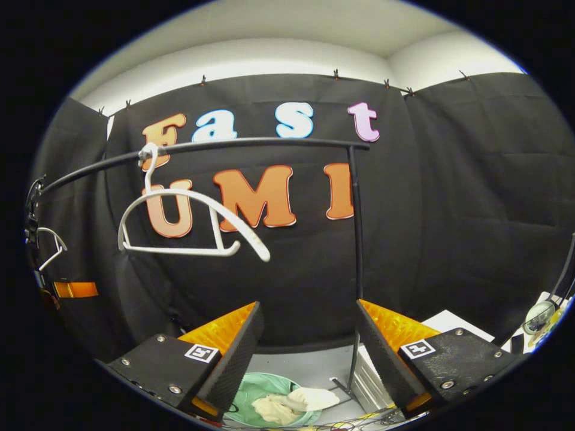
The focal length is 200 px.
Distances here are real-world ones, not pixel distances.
Measured point to point, point (425, 282) and point (302, 307) are 88.1 cm apart.
The distance between the lens and point (202, 315) is 101.5 cm.
The range from the camera to point (425, 282) is 99.5 cm.
Looking through the camera, point (322, 143) is about 37.4 cm away.
The distance between the camera and point (302, 307) comes out to 103.1 cm.
